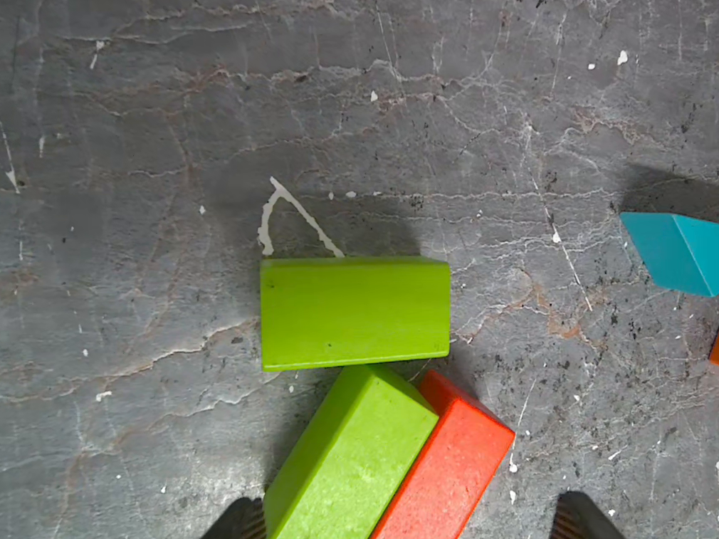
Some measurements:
* **the green bar near (349, 471) left/right from fingers (mm; use signs: + is left):** 19
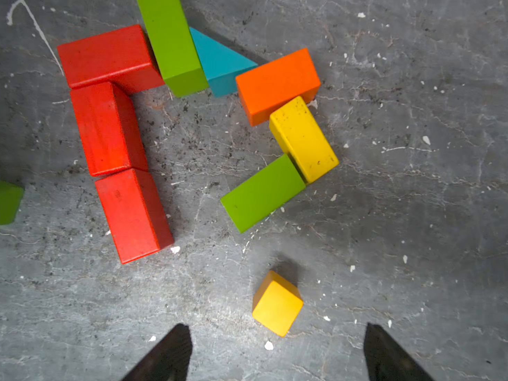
* **the orange-yellow cube near (276, 304) left/right from fingers (mm; use signs: + is left):** 6
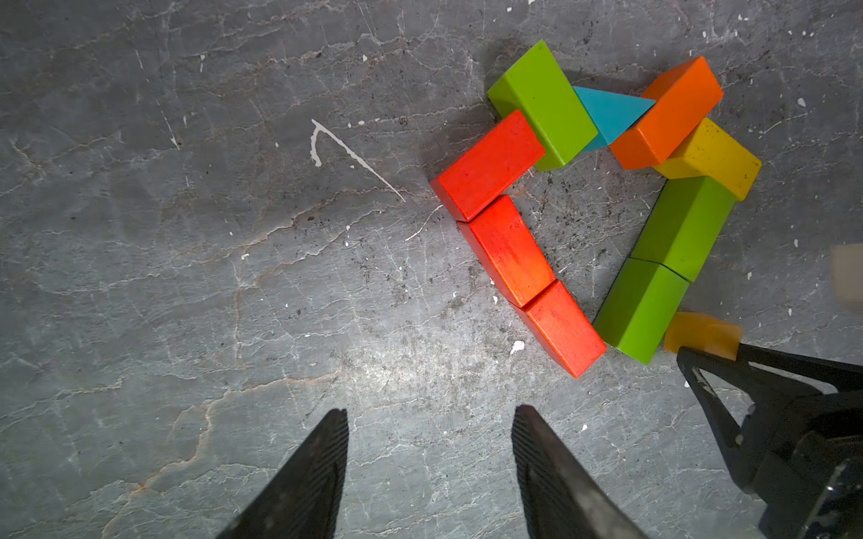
* **the teal triangle left/right from fingers (mm; use signs: + is left):** -103
